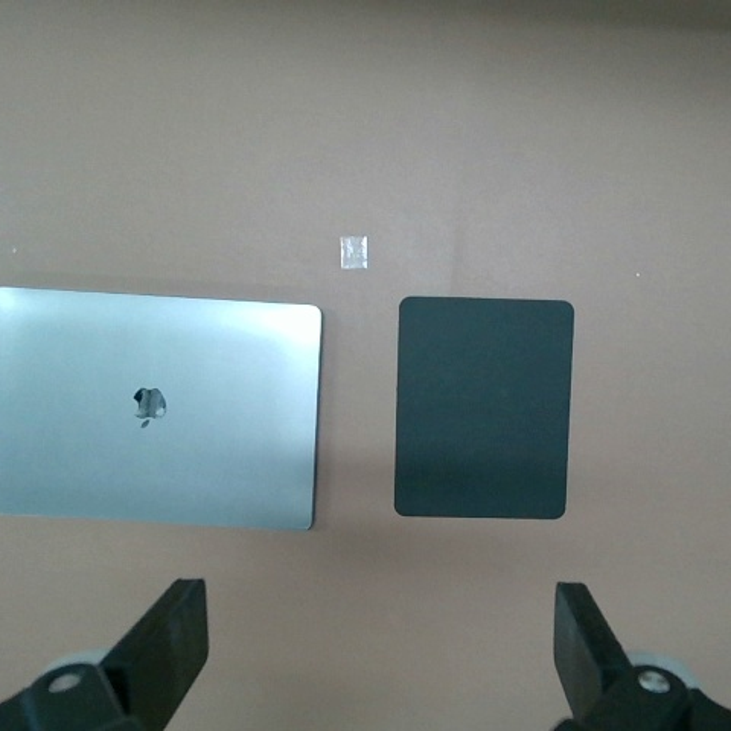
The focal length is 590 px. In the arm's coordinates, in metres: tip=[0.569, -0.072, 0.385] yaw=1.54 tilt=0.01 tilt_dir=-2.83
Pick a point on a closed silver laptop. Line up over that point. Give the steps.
Closed silver laptop: at (156, 410)
Where the gripper would land: (409, 404)
Gap right in the picture ≈ -0.234 m
Gap up in the picture ≈ 0.001 m
Picture right, in the arm's axes = (cos(yaw), sin(yaw)) = (cos(1.54), sin(1.54)) = (0.031, 1.000)
Picture up, in the arm's axes = (-sin(yaw), cos(yaw)) = (-1.000, 0.031)
Move = gap right × picture right + gap up × picture up = -0.234 × (0.031, 1.000) + 0.001 × (-1.000, 0.031) = (-0.008, -0.234) m
New position = tip + move = (0.569, -0.072) + (-0.008, -0.234) = (0.561, -0.306) m
Length of the move = √((-0.008)² + (-0.234)²) = 0.234 m
Lined up to begin with (within 0.02 m)? 0.234 ≥ 0.02, so no
